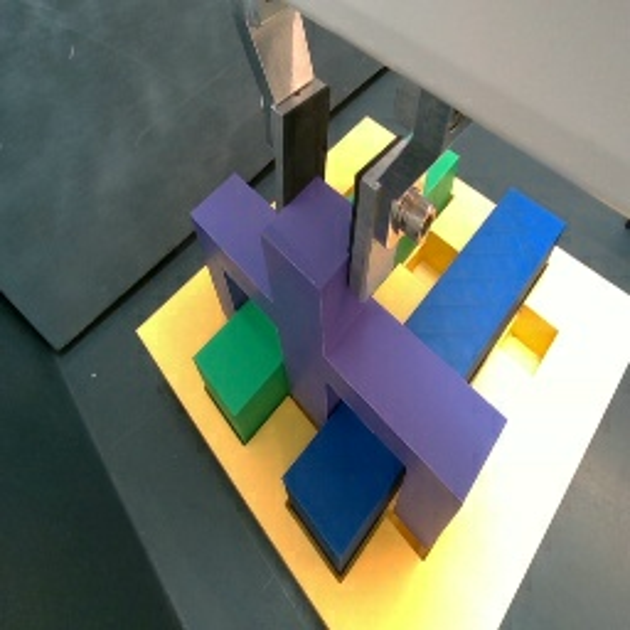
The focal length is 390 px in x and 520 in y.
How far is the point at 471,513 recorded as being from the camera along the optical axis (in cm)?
19.0

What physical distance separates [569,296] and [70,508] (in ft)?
1.028

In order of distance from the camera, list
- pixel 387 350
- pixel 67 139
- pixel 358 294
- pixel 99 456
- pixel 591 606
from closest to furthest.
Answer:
pixel 358 294, pixel 387 350, pixel 591 606, pixel 99 456, pixel 67 139

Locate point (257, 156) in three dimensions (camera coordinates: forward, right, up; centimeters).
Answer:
(37.8, -5.0, 11.9)

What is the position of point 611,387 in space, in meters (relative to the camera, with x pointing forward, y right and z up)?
(0.212, 0.169, -0.029)

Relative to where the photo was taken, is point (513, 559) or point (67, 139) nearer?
point (513, 559)

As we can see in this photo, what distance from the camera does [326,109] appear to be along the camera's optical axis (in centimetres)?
13.9

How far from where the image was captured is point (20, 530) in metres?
0.178

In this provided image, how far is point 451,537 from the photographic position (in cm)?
18.6

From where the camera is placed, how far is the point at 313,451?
181 millimetres

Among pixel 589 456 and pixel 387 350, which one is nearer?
pixel 387 350

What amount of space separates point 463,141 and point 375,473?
316 mm

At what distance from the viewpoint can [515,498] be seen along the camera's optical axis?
0.191 m

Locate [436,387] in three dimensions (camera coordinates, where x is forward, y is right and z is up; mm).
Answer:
(146, 49, -20)

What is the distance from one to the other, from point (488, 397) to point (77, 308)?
1.009 ft

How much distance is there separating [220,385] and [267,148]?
23.8cm

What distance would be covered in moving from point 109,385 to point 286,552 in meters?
0.187

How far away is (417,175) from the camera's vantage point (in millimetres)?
103

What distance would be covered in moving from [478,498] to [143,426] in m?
0.224

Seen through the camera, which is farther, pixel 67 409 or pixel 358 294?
pixel 67 409

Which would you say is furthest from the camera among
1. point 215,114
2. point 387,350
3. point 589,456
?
point 215,114

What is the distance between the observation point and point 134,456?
0.271 metres

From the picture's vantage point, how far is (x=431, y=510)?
0.155 metres
